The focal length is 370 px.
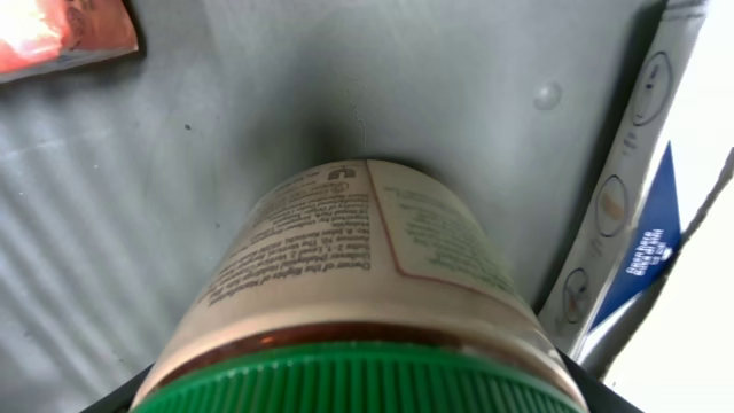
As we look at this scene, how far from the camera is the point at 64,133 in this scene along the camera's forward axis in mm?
87

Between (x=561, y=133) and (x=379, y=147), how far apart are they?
0.147ft

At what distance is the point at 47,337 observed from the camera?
11.4 cm

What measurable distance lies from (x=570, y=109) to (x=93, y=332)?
0.149m

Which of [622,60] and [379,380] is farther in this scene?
[622,60]

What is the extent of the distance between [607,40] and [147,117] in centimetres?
10.7

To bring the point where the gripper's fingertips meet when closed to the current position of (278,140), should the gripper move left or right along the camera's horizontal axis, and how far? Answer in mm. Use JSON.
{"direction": "left", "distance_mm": 21}

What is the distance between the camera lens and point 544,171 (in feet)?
0.310

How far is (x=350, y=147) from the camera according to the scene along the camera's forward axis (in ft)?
0.301

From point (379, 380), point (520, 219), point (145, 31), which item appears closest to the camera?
point (379, 380)

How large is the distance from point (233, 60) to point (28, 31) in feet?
0.111

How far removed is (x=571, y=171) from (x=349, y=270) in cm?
7.1

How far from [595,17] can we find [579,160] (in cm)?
3.3

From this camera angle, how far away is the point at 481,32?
0.081 m

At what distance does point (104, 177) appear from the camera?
9.3 cm

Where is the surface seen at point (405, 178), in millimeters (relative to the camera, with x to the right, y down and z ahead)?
(9, -7, 86)

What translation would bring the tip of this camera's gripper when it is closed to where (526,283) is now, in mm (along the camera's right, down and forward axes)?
(49, -11, 17)

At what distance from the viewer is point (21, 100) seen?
0.083 m

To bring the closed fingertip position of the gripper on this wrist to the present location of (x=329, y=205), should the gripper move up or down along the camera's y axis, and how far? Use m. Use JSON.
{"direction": "up", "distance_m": 0.034}

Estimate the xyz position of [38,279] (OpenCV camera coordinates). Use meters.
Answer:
(-0.093, 0.020, 0.104)

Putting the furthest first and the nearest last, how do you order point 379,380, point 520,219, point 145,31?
point 520,219, point 145,31, point 379,380

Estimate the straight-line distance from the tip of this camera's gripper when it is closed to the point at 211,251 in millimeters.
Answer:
48

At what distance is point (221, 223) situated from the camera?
100 millimetres

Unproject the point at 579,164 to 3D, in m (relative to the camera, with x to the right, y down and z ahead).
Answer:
(0.055, -0.011, 0.096)

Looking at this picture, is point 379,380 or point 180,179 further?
point 180,179

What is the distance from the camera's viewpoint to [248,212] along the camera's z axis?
0.322 ft
